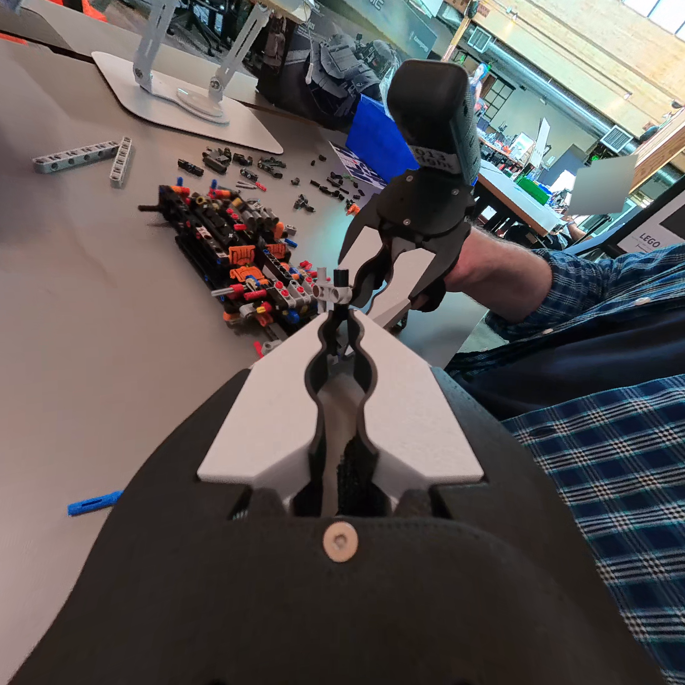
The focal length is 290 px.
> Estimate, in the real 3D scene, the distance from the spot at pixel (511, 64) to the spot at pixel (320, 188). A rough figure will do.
about 709 cm
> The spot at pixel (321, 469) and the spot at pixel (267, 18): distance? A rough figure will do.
about 58 cm
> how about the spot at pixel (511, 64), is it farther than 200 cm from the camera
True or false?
true
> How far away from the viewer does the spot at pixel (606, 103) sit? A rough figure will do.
about 444 cm
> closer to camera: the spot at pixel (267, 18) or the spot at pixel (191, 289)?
the spot at pixel (191, 289)
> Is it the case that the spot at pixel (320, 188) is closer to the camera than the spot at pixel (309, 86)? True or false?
true
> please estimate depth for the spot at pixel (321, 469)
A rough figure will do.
about 19 cm
